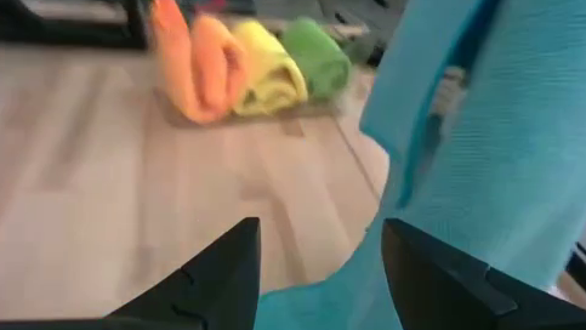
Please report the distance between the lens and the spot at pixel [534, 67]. 4.4 in
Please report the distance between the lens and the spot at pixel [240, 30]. 18.4 in
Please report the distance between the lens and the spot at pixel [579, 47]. 4.2 in
